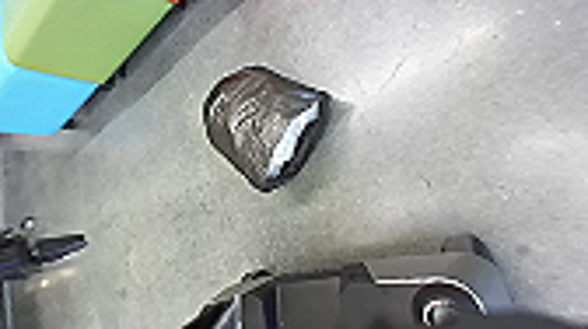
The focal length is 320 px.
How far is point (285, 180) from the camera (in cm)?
90.1
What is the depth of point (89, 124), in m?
1.722
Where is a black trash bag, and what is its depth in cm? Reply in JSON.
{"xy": [267, 113], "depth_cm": 78.9}
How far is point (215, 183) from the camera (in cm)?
115.6
